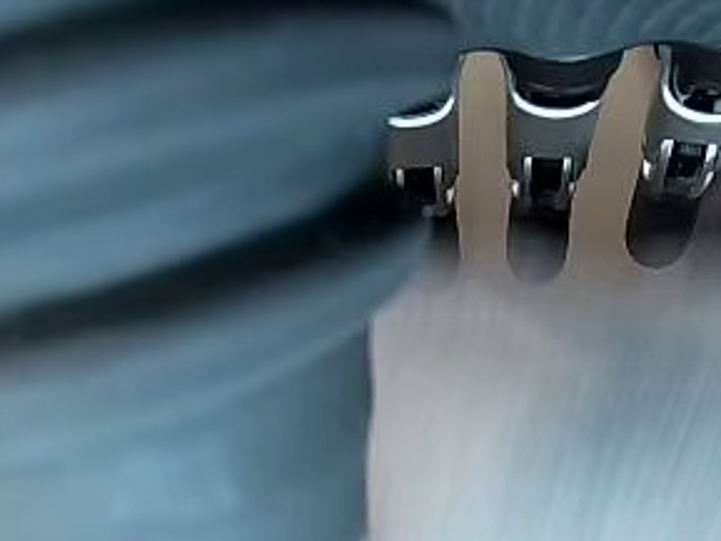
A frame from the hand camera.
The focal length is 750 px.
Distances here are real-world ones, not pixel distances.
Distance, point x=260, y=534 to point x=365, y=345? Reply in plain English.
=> Estimated: 0.7 inches.
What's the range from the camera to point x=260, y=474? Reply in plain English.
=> 2.4 inches from the camera.
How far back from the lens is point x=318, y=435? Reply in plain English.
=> 2.5 inches from the camera.
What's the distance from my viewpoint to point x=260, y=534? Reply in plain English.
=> I'd say 2.5 inches.
